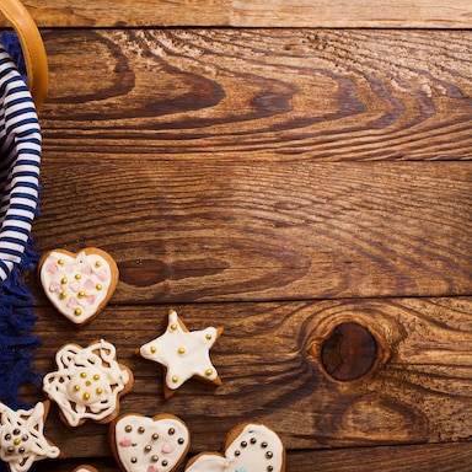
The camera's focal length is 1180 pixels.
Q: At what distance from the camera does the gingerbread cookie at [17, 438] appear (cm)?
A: The distance between the lens and the gingerbread cookie at [17, 438] is 80.0 centimetres.
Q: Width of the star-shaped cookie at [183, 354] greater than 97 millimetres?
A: no
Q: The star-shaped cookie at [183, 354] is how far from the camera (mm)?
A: The z-distance from the camera to the star-shaped cookie at [183, 354] is 829 millimetres.
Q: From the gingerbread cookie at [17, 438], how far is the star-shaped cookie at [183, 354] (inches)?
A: Straight-line distance, the gingerbread cookie at [17, 438] to the star-shaped cookie at [183, 354]: 5.1 inches.
